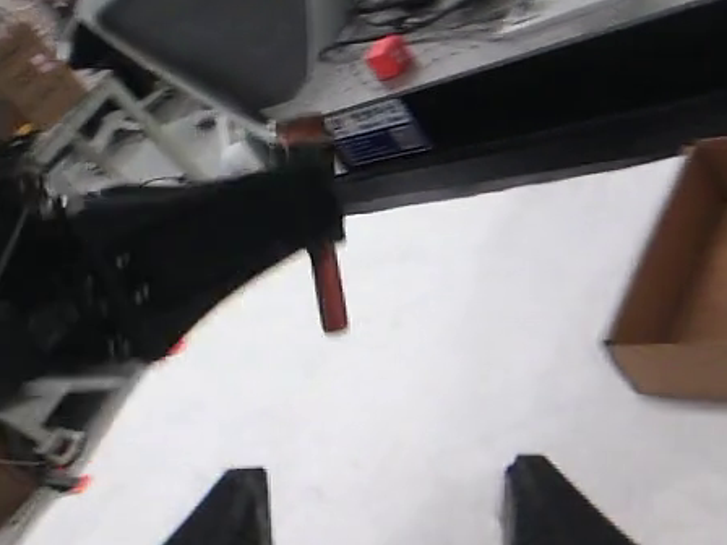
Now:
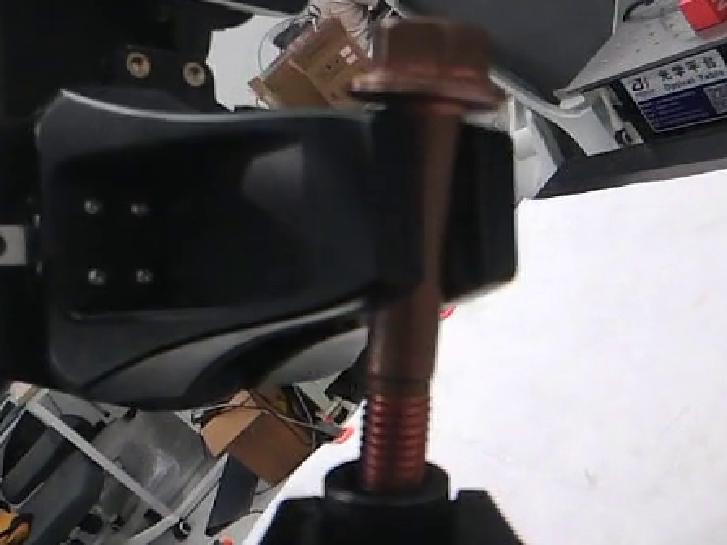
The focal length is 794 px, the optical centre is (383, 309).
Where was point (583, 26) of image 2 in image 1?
[284, 56]
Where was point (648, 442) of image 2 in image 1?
[366, 452]
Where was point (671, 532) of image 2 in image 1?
[388, 528]
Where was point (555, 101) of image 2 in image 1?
[262, 119]
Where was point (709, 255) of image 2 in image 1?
[404, 282]
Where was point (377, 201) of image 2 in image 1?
moved
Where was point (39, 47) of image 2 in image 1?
moved
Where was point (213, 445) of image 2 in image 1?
out of view
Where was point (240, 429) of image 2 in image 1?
out of view
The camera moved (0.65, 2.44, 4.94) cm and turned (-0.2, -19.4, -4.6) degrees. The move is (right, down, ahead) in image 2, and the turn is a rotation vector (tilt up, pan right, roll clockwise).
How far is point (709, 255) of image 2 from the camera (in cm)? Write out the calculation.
Match in image 1: (404, 282)
Lens distortion: small
Without the rotation = (404, 282) rotated by (0.2, 19.4, 4.6) degrees = (689, 290)
Parallax in y = 290 − 255 = 35 px
Pixels from centre = 290 − 309 = -19 px
Depth = (focal length × move down − pixels from centre × move ahead) ÷ parallax = (794 × 2.44 − (-19) × 4.94) ÷ 35 = (1937.36 − (-93.86)) ÷ 35 = 2031.22 ÷ 35 = 58.0 cm
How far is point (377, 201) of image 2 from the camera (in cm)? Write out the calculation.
Match in image 1: it moved, so can't triangulate
Depth by eye ≈ 10.1 cm
